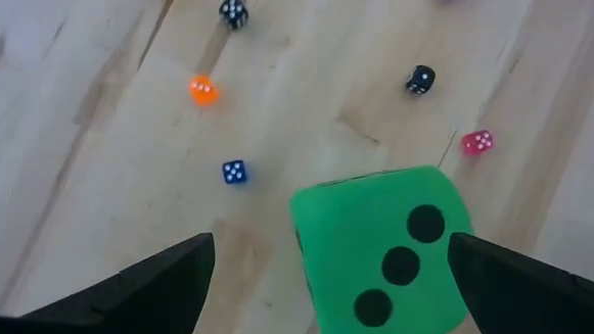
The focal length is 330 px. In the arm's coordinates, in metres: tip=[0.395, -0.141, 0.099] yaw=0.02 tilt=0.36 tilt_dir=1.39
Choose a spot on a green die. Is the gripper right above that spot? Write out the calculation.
Green die: pixel (383, 254)
Where the gripper would land: (321, 231)
Error right in the picture ≈ 0.027 m
Error up in the picture ≈ -0.011 m
Picture right, in the arm's axes = (cos(yaw), sin(yaw)) = (cos(0.02), sin(0.02)) = (1.000, 0.020)
Picture up, in the arm's axes = (-sin(yaw), cos(yaw)) = (-0.020, 1.000)
Move = error right · picture right + error up · picture up = 0.027 · (1.000, 0.020) + (-0.011) · (-0.020, 1.000) = (0.027, -0.010) m
Target = tip + move = (0.395, -0.141) + (0.027, -0.010) = (0.422, -0.151) m
Distance to move = √(0.027² + (-0.010)²) = 0.029 m
Lined up (within 0.02 m)? 0.029 ≥ 0.02, so no
